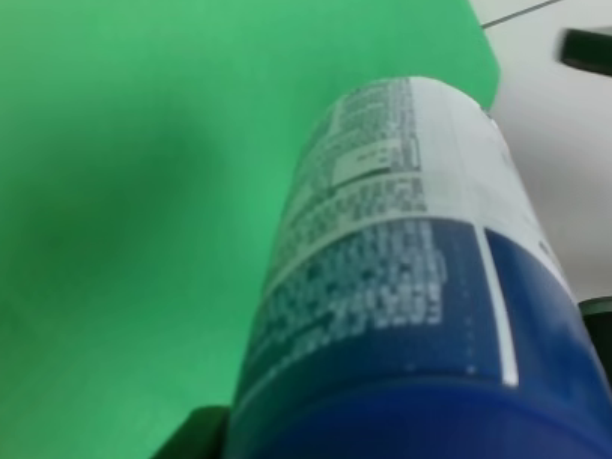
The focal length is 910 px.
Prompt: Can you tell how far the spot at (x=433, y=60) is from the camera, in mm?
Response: 595 mm.

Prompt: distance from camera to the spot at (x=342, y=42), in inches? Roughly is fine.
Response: 21 in.

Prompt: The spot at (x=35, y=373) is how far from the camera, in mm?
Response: 405 mm.

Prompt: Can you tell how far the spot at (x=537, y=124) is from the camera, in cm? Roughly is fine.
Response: 70 cm.

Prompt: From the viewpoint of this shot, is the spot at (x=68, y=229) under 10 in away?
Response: No.

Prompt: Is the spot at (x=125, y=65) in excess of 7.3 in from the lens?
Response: Yes.

